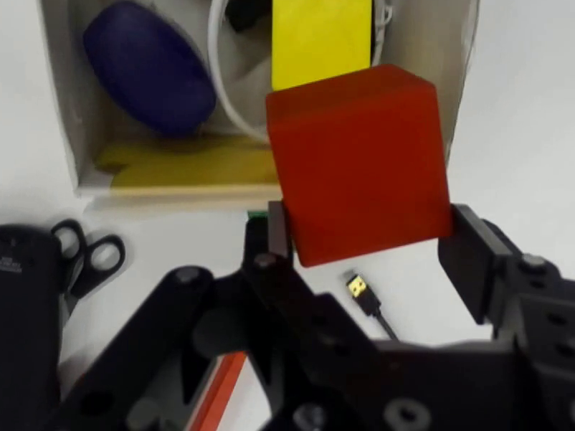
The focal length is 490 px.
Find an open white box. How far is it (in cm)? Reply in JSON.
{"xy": [54, 57], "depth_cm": 20.7}
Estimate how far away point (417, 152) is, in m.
0.150
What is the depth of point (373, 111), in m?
0.146
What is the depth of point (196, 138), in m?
0.304
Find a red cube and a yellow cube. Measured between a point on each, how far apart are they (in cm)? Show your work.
Red cube: pixel (359, 165), depth ≈ 15.1 cm
Yellow cube: pixel (320, 33), depth ≈ 25.4 cm
Gap across the image ≈ 7.0 cm
Depth gap = 25.4 - 15.1 = 10.3 cm
Total distance = √(gap across the image² + depth gap²) = √(7.0² + 10.3²) = 12.5 cm
